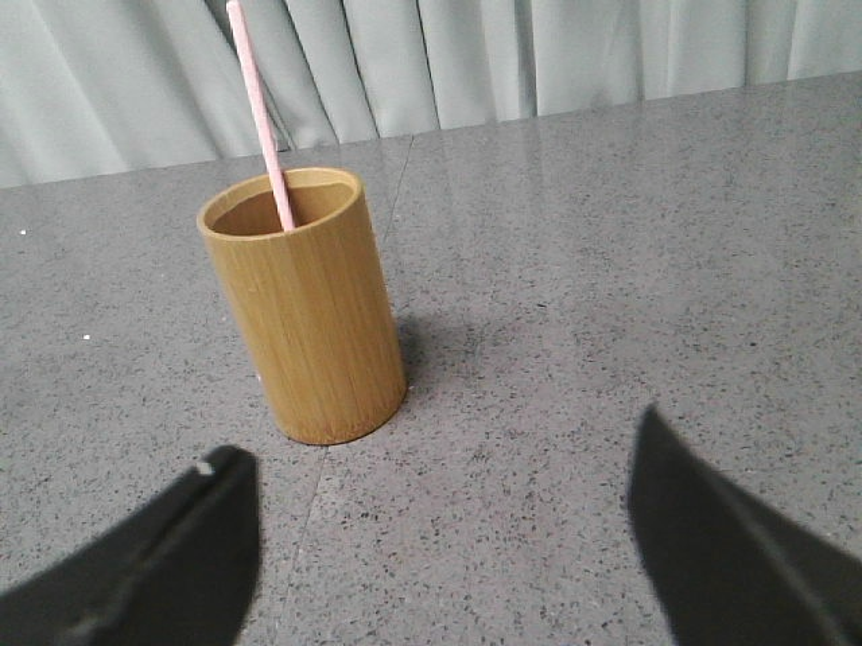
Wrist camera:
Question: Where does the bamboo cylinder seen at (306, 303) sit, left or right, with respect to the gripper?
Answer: left

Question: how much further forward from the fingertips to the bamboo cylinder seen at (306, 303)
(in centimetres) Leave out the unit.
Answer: 19.6

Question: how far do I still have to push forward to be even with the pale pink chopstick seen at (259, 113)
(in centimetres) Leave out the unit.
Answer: 24.9

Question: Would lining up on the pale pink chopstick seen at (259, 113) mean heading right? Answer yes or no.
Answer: No

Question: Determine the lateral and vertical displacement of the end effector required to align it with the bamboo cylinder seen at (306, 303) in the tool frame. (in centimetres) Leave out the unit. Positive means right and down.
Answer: (-6.1, 3.7)

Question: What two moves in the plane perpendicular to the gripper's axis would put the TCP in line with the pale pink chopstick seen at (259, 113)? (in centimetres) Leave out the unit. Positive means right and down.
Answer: (-8.9, -4.5)

